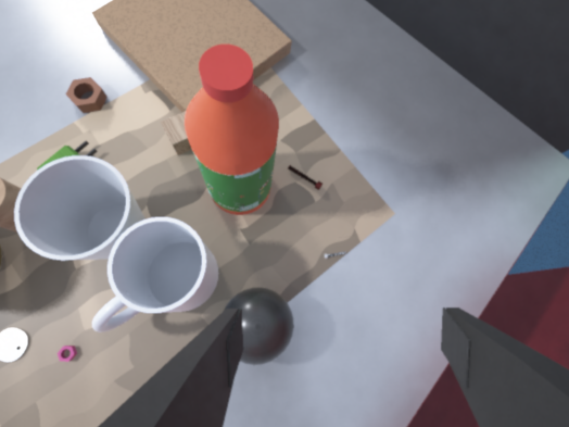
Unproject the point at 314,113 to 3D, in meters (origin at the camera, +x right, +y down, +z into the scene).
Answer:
(0.036, -0.120, 0.439)

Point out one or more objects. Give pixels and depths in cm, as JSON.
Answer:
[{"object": "ball", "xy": [263, 324], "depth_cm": 31.4}, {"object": "cup", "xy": [75, 209], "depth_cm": 35.7}, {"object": "bolt", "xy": [305, 177], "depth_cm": 41.1}, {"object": "mug", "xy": [156, 272], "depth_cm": 37.8}, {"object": "bottle", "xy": [232, 130], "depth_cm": 23.7}, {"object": "nut", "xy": [63, 356], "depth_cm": 35.5}]

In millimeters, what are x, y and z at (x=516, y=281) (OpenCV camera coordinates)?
(458, 133, 729)

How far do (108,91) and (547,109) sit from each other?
1.914ft

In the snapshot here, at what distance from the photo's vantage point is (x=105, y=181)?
0.342 metres

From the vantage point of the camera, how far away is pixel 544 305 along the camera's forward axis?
0.604 metres

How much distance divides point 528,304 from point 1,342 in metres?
0.742

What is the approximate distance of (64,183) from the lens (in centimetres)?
32.6

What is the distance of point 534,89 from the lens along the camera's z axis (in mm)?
506

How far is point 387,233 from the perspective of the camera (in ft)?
1.346

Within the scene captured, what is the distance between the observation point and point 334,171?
1.386ft

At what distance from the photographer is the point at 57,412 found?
347 mm

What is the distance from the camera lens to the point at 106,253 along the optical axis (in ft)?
1.038
